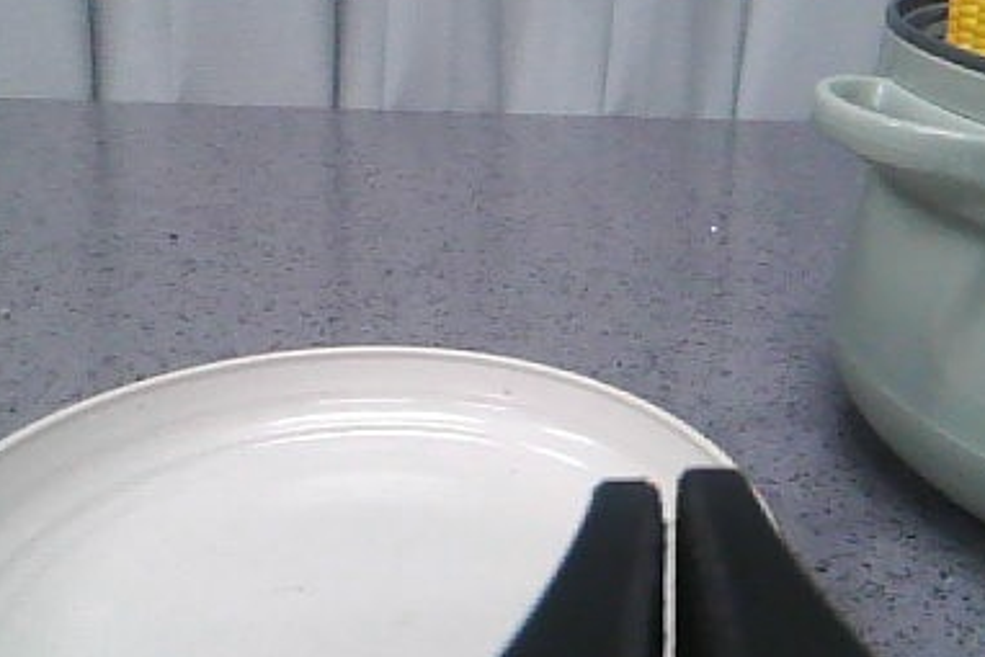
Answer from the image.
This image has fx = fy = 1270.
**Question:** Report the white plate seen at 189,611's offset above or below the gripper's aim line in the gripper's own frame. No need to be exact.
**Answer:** 12 centimetres down

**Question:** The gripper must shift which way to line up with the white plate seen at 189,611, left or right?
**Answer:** left

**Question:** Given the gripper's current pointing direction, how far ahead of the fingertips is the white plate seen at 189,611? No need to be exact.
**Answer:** 14 centimetres

